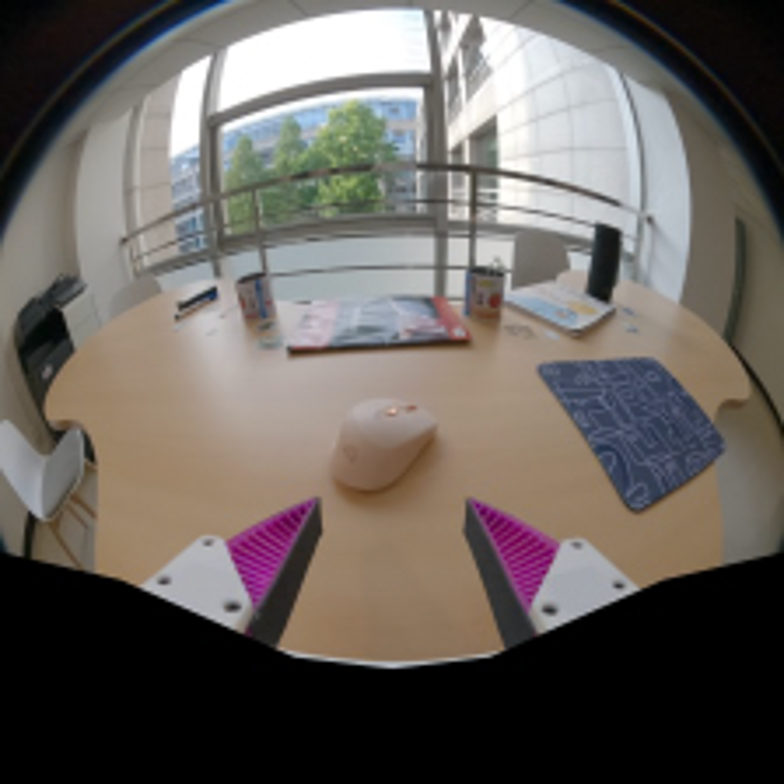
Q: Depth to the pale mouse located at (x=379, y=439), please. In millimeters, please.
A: 256 mm.
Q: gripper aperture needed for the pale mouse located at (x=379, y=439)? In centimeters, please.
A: 9.0 cm.
